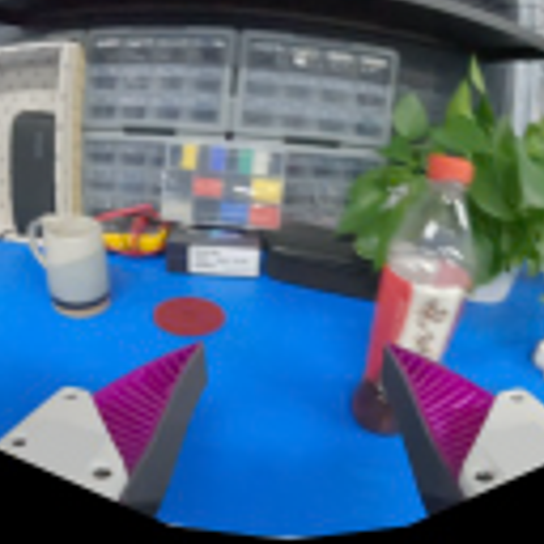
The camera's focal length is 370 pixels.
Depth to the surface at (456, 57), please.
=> The surface at (456, 57) sits about 0.694m away.
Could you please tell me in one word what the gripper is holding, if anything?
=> Nothing
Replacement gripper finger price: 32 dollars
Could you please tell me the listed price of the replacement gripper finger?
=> 32 dollars
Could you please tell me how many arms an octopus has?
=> Eight arms
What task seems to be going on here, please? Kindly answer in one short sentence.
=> The open gripper seems to be getting ready to move something on the tabletop, though the exact task isn't clear.
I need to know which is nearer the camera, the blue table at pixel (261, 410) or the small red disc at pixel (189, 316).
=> The blue table is closer.
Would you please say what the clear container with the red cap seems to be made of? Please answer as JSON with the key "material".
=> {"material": "plastic"}
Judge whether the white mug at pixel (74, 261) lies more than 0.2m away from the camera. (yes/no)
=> yes
